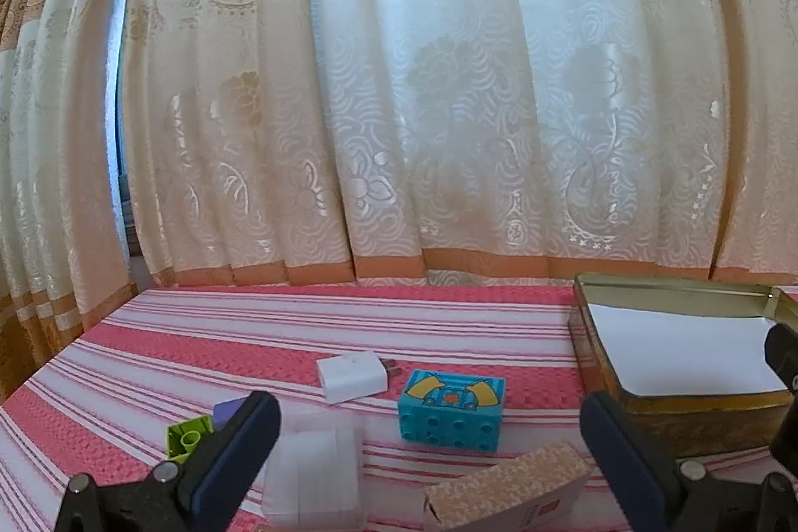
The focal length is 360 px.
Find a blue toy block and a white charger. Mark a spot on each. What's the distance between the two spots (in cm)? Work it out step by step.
Blue toy block: pixel (443, 410), depth ≈ 20.5 cm
White charger: pixel (351, 376), depth ≈ 25.4 cm
Difference across the image ≈ 6.5 cm
Depth difference = 25.4 − 20.5 = 4.9 cm
Straight-line distance = √(difference across the image² + depth difference²) = √(6.5² + 4.9²) = 8.1 cm
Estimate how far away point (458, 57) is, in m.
0.339
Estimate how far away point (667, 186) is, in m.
0.381
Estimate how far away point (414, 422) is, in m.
0.213
